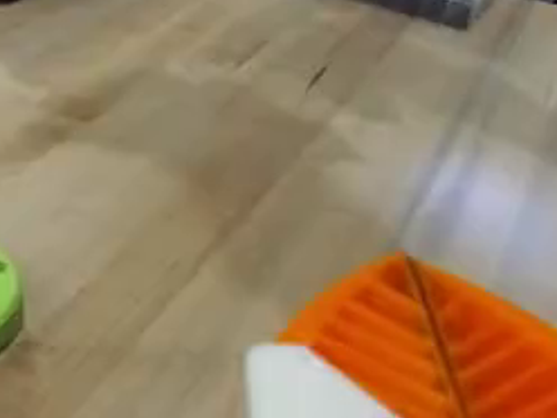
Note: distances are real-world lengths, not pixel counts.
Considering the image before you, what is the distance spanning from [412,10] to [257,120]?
296 millimetres

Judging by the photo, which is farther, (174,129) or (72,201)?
(174,129)

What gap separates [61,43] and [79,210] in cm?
22.9

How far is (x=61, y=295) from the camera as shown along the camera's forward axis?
411 millimetres

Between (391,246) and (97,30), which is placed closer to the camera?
(391,246)

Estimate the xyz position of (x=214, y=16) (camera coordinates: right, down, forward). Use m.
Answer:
(-0.059, -0.173, 0.747)

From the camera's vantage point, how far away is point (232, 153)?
55.5 centimetres

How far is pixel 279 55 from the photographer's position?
69.9cm

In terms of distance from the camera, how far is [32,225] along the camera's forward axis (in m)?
0.454

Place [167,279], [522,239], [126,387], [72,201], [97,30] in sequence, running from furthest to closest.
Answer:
[97,30] > [522,239] > [72,201] > [167,279] > [126,387]

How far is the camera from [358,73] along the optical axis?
2.275 feet

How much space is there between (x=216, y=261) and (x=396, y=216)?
130mm

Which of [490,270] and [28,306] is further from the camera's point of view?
[490,270]

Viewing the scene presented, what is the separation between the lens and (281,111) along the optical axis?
0.616m

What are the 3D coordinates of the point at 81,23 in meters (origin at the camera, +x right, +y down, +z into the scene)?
(-0.166, -0.156, 0.689)

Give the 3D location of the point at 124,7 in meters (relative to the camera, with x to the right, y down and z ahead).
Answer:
(-0.137, -0.178, 0.730)

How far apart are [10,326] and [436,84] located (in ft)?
1.459

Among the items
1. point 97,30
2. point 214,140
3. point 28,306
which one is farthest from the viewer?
point 97,30

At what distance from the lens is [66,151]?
0.524m

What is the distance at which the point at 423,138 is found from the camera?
2.025 ft

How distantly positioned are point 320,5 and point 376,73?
14.2cm

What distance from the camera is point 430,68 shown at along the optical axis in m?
0.725

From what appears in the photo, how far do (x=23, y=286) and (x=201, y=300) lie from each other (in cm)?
9.2
